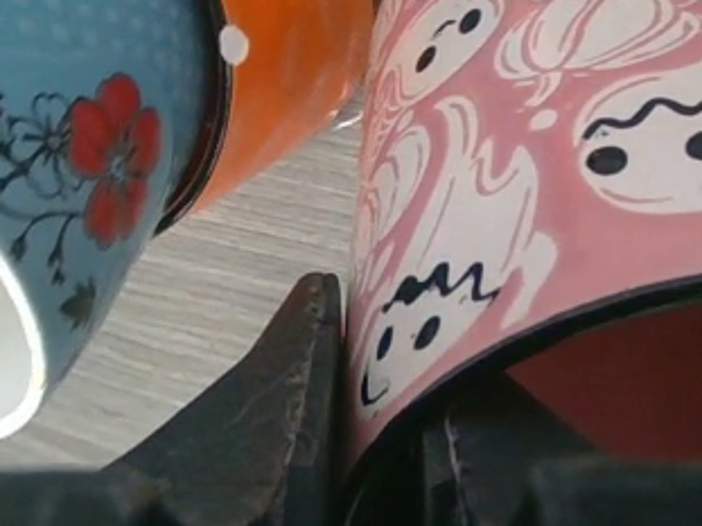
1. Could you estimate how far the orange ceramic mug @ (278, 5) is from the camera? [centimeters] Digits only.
20.1
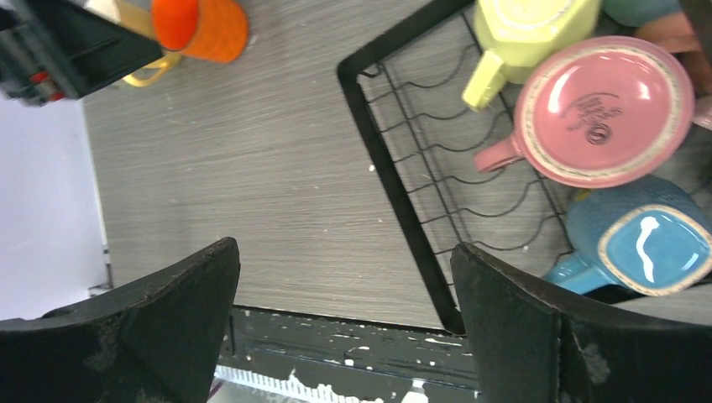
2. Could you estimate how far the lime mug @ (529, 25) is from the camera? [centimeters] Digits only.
21.8
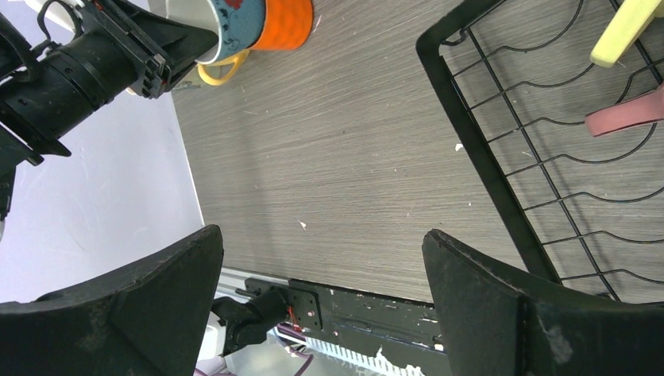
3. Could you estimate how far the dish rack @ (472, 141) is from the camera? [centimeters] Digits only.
30.6
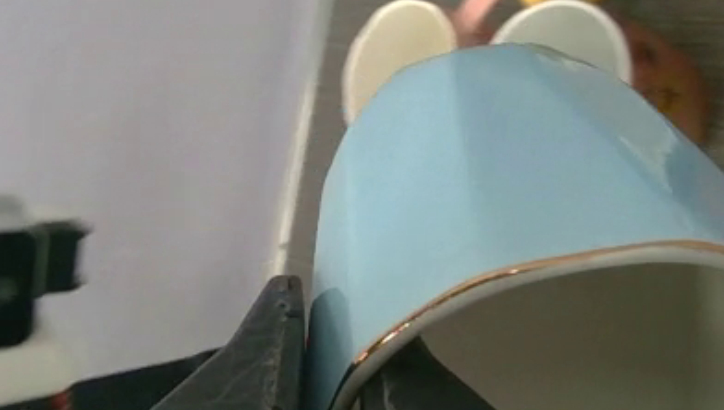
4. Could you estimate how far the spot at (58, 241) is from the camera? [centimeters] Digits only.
23.6
